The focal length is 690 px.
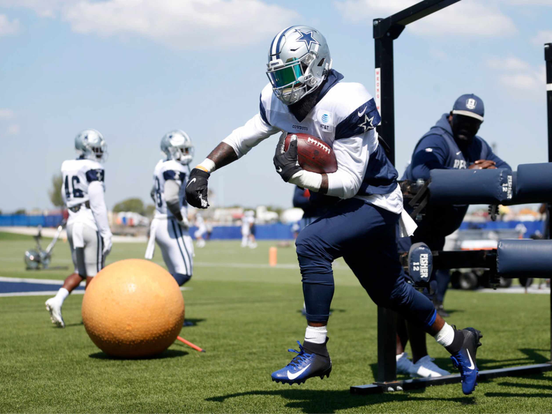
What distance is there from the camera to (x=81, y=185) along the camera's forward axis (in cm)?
850

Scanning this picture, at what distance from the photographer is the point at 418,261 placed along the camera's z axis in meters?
4.63

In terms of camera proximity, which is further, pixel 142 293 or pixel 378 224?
pixel 142 293

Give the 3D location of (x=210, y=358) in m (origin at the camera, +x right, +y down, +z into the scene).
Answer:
(-0.58, 1.34, 6.10)

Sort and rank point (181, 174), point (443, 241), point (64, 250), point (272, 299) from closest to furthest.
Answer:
point (443, 241)
point (181, 174)
point (272, 299)
point (64, 250)

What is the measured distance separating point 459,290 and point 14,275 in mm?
10253

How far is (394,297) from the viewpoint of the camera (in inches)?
164

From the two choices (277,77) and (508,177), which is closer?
(277,77)

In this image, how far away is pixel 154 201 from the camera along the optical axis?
8.85 meters

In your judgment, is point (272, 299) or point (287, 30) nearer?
point (287, 30)

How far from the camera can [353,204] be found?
399cm

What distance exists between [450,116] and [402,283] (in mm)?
1989

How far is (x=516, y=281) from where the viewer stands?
1698 cm

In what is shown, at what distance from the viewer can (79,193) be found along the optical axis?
335 inches

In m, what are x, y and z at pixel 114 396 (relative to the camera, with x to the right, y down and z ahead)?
(-1.06, 1.24, 4.52)

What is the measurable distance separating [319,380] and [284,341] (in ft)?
5.96

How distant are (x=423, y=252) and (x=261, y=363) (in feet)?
6.27

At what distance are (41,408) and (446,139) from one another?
3529mm

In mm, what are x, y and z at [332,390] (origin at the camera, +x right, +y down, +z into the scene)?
(398, 1296, 4840)

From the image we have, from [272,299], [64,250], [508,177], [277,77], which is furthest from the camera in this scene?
[64,250]

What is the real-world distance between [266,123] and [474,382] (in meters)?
2.07

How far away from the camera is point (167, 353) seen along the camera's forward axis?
6.34m

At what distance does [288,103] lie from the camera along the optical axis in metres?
3.93
